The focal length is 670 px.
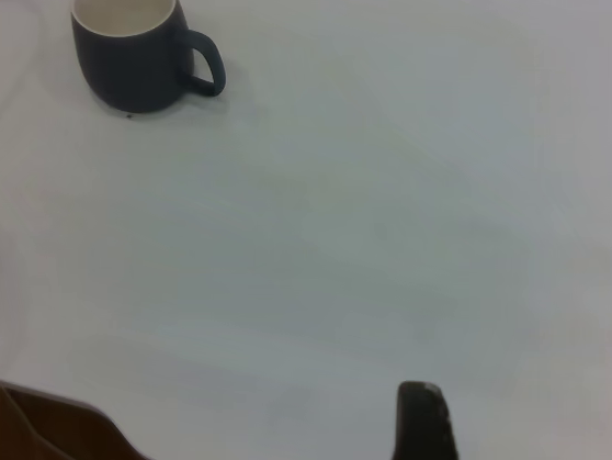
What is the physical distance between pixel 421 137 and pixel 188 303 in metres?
0.244

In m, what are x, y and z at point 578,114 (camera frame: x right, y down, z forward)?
(0.241, -0.102, 0.595)

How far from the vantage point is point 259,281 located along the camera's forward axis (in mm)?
503

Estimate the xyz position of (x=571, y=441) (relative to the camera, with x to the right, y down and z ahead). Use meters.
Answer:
(0.180, 0.143, 0.450)

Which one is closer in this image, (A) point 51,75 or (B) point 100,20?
(B) point 100,20

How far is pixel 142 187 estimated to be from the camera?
541mm

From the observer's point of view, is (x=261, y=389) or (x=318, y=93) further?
(x=318, y=93)

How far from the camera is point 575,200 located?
54.9 cm

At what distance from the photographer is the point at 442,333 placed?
0.486 metres

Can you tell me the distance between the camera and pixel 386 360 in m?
0.475

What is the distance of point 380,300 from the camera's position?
49.8 cm

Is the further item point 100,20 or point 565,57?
point 565,57

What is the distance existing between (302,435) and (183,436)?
7.9 cm

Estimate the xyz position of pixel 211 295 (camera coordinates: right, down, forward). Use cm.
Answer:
(-7.1, 4.9, 49.6)

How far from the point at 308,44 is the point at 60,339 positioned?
1.119 ft

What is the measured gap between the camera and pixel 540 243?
528mm

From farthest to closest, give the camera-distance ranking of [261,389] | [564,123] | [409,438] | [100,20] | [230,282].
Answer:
[564,123], [100,20], [230,282], [261,389], [409,438]

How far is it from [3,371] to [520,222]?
0.400 meters

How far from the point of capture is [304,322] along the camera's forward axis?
48.8cm

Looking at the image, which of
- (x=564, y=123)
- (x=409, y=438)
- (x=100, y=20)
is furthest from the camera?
(x=564, y=123)

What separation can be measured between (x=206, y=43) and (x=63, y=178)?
0.158 m

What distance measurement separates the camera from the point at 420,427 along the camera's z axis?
0.105 meters

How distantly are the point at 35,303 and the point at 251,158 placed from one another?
20.1 cm
